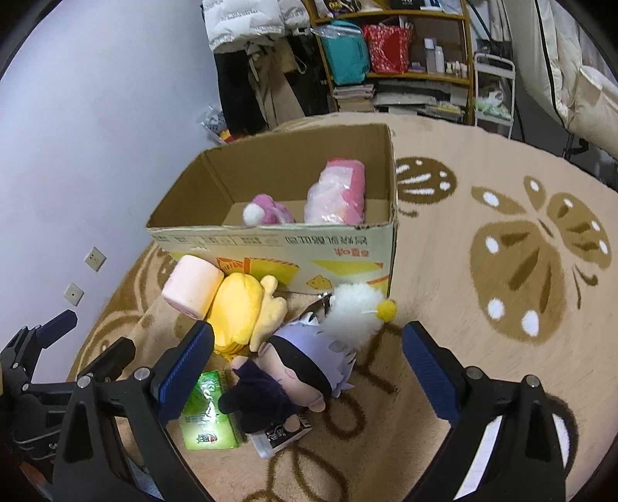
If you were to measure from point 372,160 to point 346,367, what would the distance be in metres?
0.21

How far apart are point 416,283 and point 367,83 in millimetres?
1084

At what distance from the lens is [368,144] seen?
0.762ft

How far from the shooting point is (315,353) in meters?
0.17

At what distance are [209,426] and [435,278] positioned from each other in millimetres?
254

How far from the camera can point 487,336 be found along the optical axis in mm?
167

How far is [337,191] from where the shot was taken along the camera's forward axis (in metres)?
0.23

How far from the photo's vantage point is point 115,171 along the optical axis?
2.460ft

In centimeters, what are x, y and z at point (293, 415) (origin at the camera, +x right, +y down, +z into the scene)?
(-1.1, 11.6, 14.6)

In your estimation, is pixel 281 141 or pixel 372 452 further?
pixel 281 141

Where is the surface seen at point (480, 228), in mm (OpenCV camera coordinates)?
(208, -33, 232)

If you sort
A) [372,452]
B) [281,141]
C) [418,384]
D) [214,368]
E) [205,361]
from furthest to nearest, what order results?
1. [281,141]
2. [214,368]
3. [418,384]
4. [372,452]
5. [205,361]

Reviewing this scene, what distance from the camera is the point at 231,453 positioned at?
0.515 feet

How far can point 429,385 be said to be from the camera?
75 mm

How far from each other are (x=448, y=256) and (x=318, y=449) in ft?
0.75

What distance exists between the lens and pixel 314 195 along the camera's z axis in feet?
0.76

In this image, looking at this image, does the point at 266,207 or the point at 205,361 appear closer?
the point at 205,361

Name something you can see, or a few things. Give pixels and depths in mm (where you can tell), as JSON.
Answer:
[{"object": "green tissue pack", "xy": [207, 415], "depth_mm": 156}, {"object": "purple-haired doll", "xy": [294, 371], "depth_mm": 156}, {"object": "yellow plush", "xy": [241, 313], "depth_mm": 182}, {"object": "white cart", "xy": [493, 89]}, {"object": "pink roll cushion", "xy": [191, 284], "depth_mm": 204}, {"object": "pink wrapped pack", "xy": [338, 191], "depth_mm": 225}]
